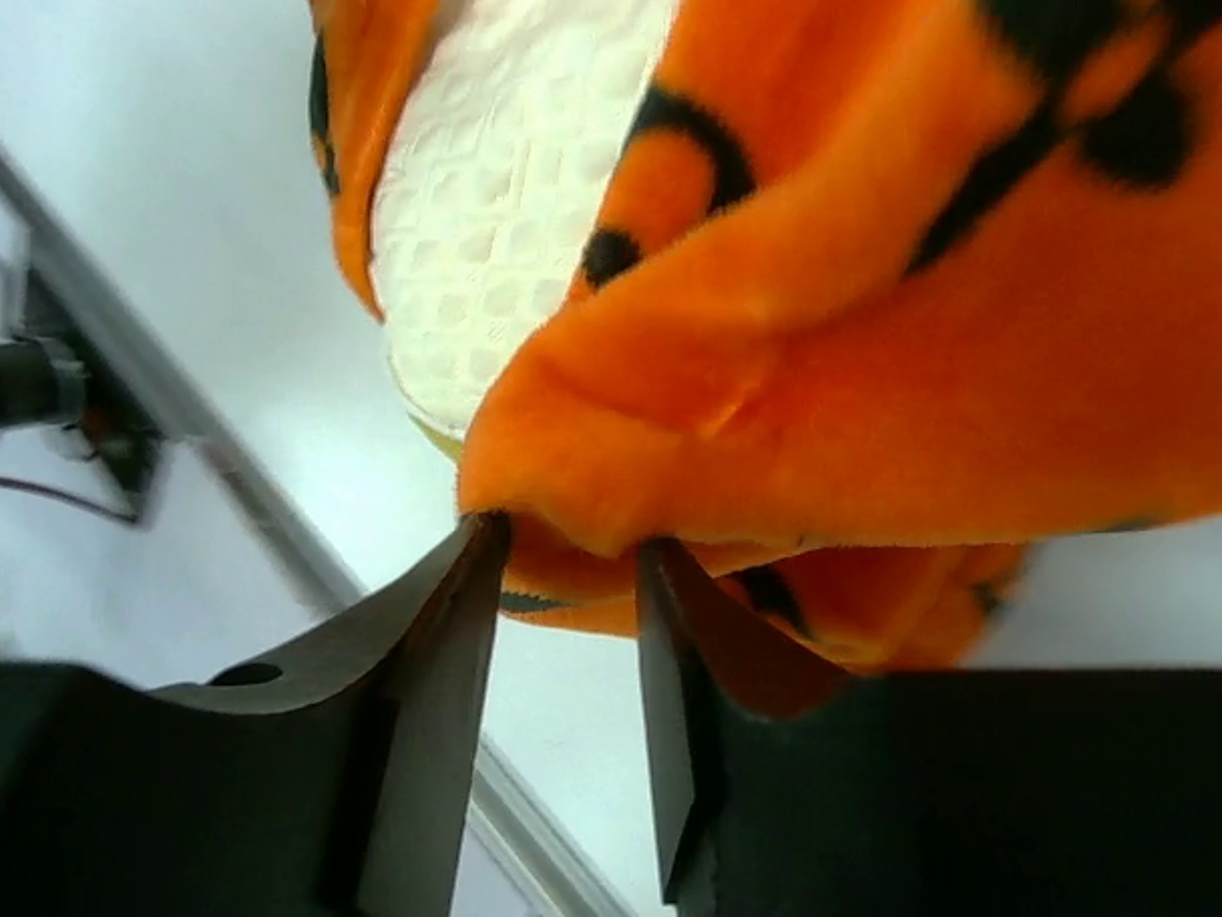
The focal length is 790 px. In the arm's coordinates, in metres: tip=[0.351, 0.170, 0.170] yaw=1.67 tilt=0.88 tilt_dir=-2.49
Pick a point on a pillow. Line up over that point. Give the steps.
Pillow: pixel (499, 173)
Spot straight below the gripper: (566, 533)
Offset right in the picture ≈ -0.038 m
Offset up in the picture ≈ 0.073 m
Picture right, in the arm's axes = (cos(yaw), sin(yaw)) = (cos(1.67), sin(1.67)) = (-0.099, 0.995)
Picture up, in the arm's axes = (-sin(yaw), cos(yaw)) = (-0.995, -0.099)
Move = offset right × picture right + offset up × picture up = -0.038 × (-0.099, 0.995) + 0.073 × (-0.995, -0.099) = (-0.069, -0.045) m
Target = tip + move = (0.351, 0.170) + (-0.069, -0.045) = (0.282, 0.125) m
Length of the move = √((-0.069)² + (-0.045)²) = 0.082 m
Already lined up (within 0.02 m)? 0.082 ≥ 0.02, so no
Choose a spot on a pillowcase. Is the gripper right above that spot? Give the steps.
Pillowcase: pixel (921, 292)
Spot straight below the gripper: (566, 533)
Offset right in the picture ≈ 0.058 m
Offset up in the picture ≈ 0.046 m
Picture right, in the arm's axes = (cos(yaw), sin(yaw)) = (cos(1.67), sin(1.67)) = (-0.099, 0.995)
Picture up, in the arm's axes = (-sin(yaw), cos(yaw)) = (-0.995, -0.099)
Move = offset right × picture right + offset up × picture up = 0.058 × (-0.099, 0.995) + 0.046 × (-0.995, -0.099) = (-0.052, 0.053) m
Target = tip + move = (0.351, 0.170) + (-0.052, 0.053) = (0.299, 0.223) m
Length of the move = √((-0.052)² + 0.053²) = 0.074 m
Lined up (within 0.02 m)? 0.074 ≥ 0.02, so no
